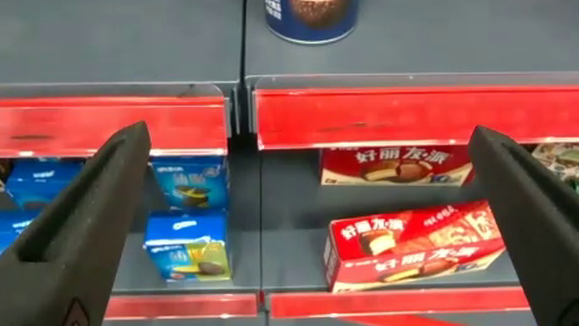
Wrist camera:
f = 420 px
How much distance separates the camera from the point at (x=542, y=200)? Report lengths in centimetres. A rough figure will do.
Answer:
Around 9 centimetres
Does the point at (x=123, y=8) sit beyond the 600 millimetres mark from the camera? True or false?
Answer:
False
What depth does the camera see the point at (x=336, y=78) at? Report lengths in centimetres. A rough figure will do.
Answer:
Around 27 centimetres
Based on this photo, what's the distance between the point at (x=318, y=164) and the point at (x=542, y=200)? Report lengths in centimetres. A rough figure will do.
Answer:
Around 57 centimetres
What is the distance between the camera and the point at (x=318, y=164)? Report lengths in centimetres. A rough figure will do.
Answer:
Around 66 centimetres
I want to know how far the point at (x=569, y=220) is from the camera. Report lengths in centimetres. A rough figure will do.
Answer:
Around 9 centimetres
